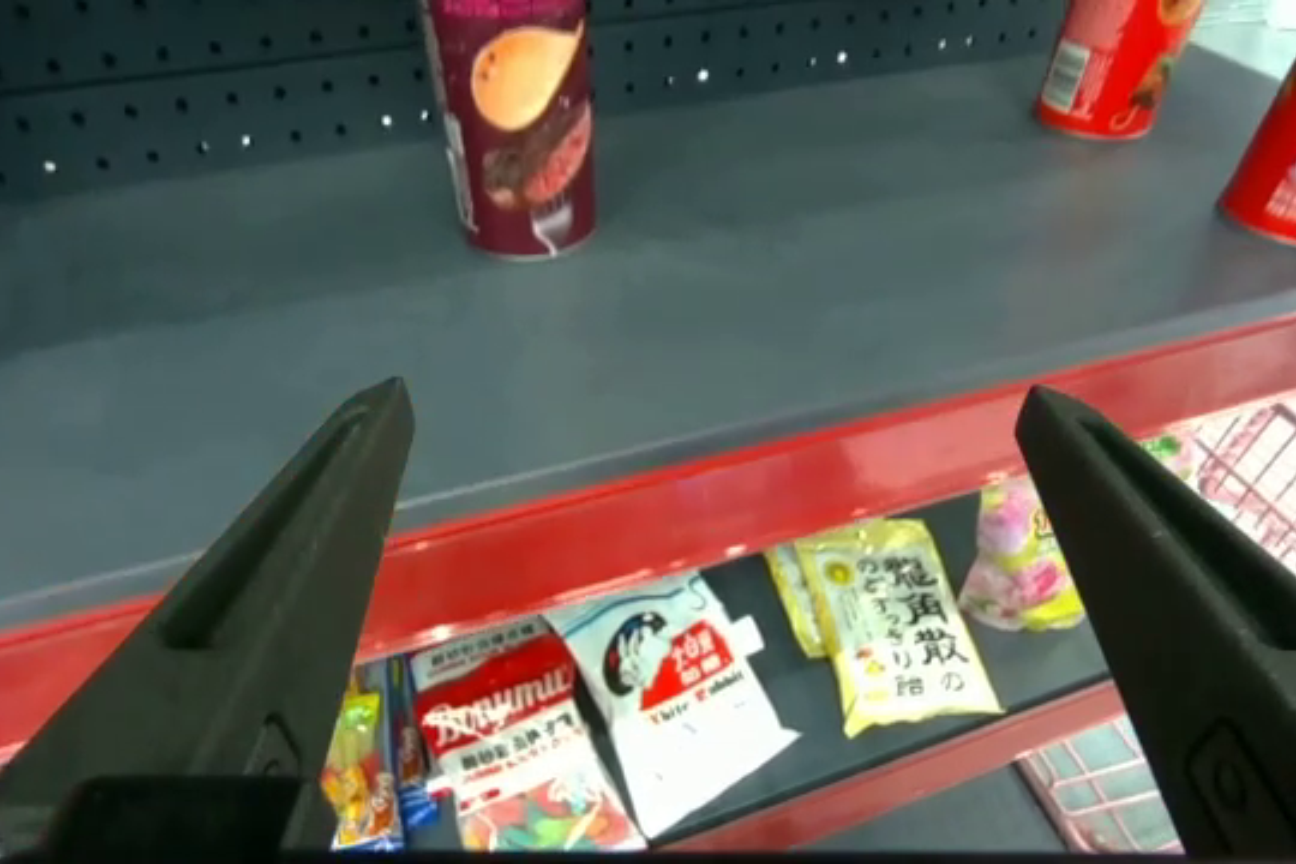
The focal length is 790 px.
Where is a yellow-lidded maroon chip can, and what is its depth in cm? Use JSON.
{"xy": [1086, 111], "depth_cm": 46.0}
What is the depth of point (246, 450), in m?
0.284
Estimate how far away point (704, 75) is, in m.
0.507
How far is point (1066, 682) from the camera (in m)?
0.675
